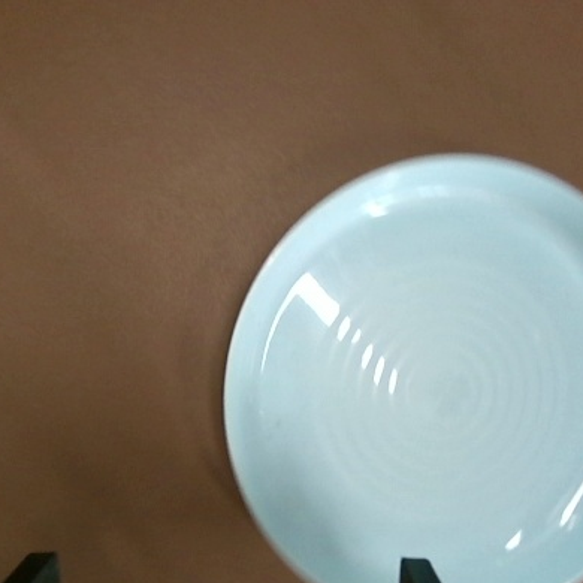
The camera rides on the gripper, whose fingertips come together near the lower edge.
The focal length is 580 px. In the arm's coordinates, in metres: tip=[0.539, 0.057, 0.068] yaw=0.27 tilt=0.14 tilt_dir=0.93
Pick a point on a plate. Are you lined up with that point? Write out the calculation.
Plate: pixel (450, 392)
Spot straight below the gripper: (225, 502)
Offset right in the picture: about 0.094 m
Offset up in the picture: about 0.043 m
Picture right, in the arm's axes = (cos(yaw), sin(yaw)) = (cos(0.27), sin(0.27)) = (0.964, 0.267)
Picture up, in the arm's axes = (-sin(yaw), cos(yaw)) = (-0.267, 0.964)
Move = offset right * picture right + offset up * picture up = 0.094 * (0.964, 0.267) + 0.043 * (-0.267, 0.964) = (0.079, 0.067) m
Goal = tip + move = (0.539, 0.057) + (0.079, 0.067) = (0.618, 0.124) m
Length of the move = sqrt(0.079^2 + 0.067^2) = 0.104 m
Lined up (within 0.02 m)? 0.104 >= 0.02, so no
